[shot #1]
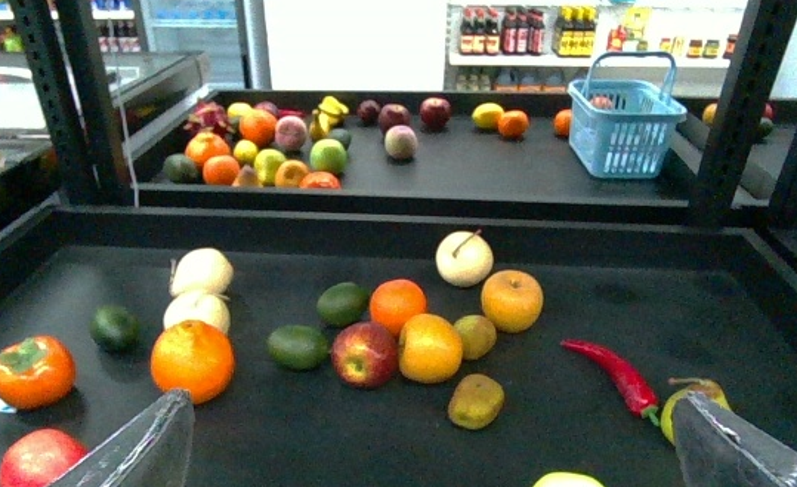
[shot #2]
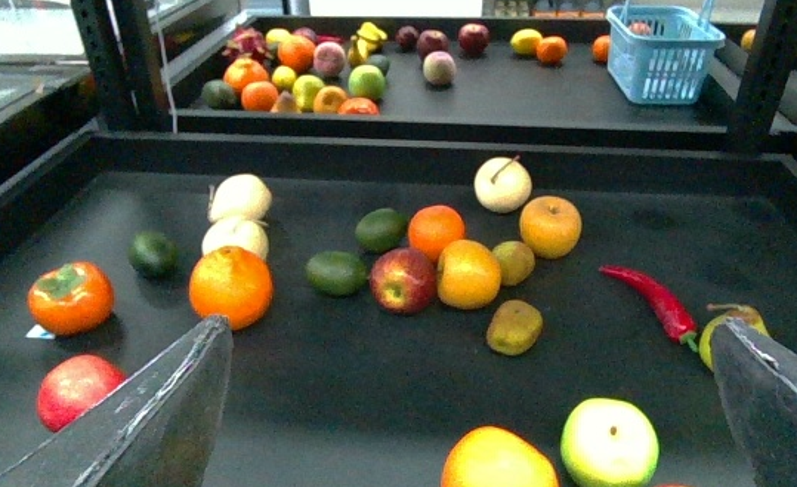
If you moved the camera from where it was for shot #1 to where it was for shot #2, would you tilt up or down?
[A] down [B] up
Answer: A
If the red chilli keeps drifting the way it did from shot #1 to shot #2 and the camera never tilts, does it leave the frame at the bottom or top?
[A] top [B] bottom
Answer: A
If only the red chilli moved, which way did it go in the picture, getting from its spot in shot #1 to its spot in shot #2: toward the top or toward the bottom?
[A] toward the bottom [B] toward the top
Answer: B
